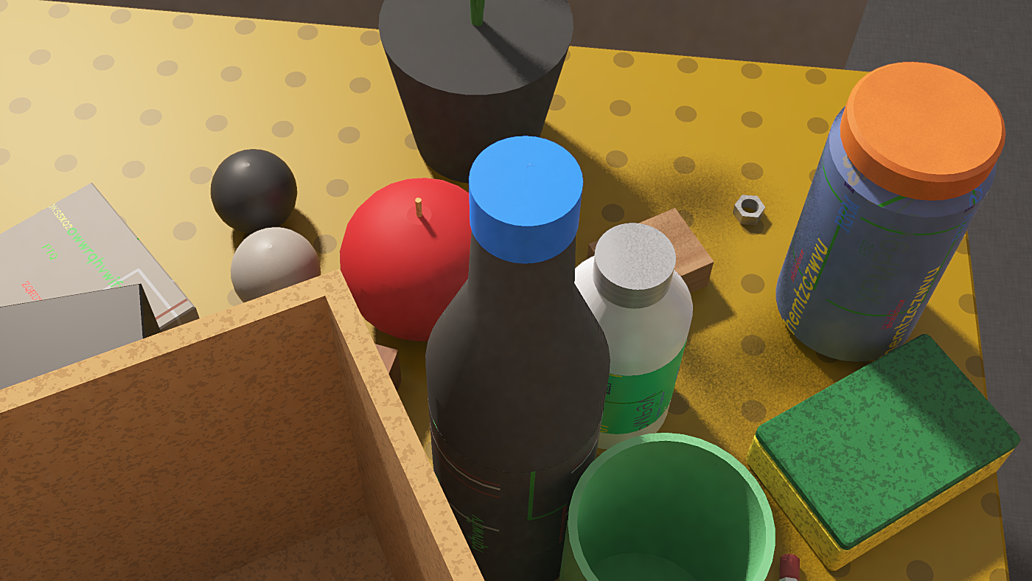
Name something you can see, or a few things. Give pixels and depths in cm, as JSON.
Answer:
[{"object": "ball", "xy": [272, 262], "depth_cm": 55.0}, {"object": "sponge", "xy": [879, 450], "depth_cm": 51.7}]

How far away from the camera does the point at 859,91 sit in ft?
1.586

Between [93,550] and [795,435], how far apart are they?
275mm

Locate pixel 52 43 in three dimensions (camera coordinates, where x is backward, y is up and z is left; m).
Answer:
(-0.670, 0.130, 0.244)

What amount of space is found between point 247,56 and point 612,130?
19.6cm

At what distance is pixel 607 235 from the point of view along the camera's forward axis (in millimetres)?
474

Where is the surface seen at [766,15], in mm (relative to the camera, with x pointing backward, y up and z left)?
(-952, 206, -188)

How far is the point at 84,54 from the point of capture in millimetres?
666

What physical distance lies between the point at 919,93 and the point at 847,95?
18.1 cm

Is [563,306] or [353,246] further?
[353,246]

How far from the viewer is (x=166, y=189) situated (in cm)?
61.9

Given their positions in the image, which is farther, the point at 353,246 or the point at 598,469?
the point at 353,246

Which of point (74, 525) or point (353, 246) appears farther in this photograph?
point (353, 246)

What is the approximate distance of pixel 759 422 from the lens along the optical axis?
556 millimetres

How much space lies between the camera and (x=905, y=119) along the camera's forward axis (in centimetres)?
47.6

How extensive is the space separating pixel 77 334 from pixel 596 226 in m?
0.254

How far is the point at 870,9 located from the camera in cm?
172.0

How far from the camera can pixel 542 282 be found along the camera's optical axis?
1.148 ft
